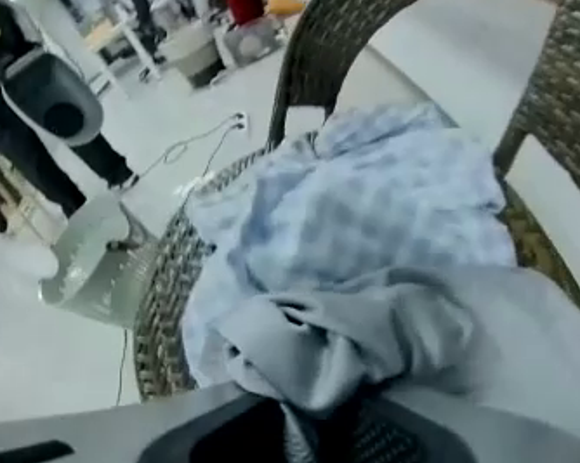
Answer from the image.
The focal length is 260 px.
proximity winner the checked shirt at [384, 200] vs the surface at [245, 137]	the checked shirt at [384, 200]
